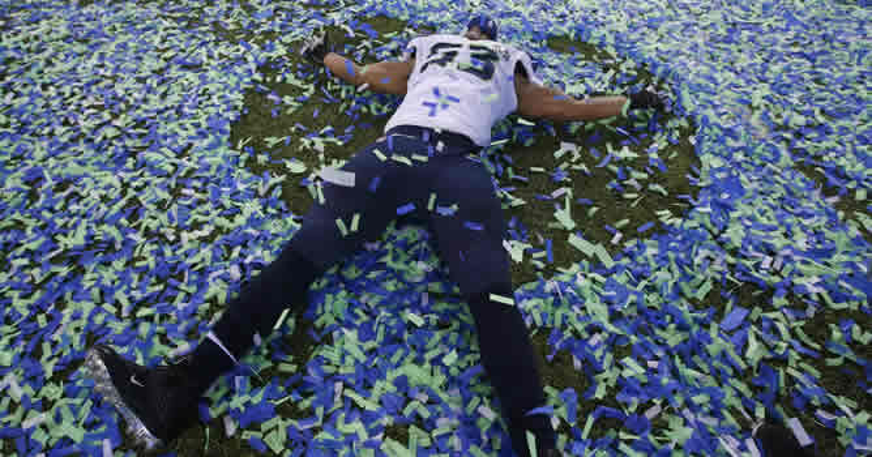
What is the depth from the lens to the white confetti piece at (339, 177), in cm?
261.9
